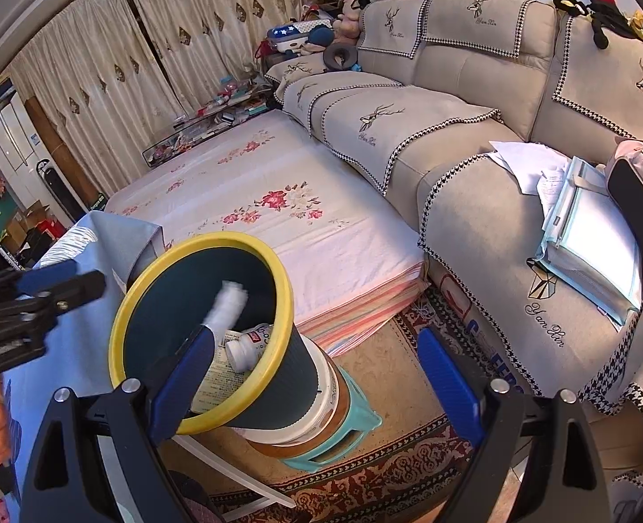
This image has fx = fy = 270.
* **more distant: the teal stool located at [362, 414] or the tissue located at [229, 303]:** The teal stool
* **the bin located at [135, 303]/the beige sofa located at [474, 187] farther from lens:** The beige sofa
* **the tissue located at [229, 303] ↔ the small white bottle located at [246, 347] distance:** 6.2 cm
* **camera depth of the floral sheet located at [295, 214]:** 106.8 cm
* **the patterned rug located at [407, 468] vs the small white bottle located at [246, 347] nearer camera:** The small white bottle
* **pixel [149, 51] depth estimate:** 158.4 cm
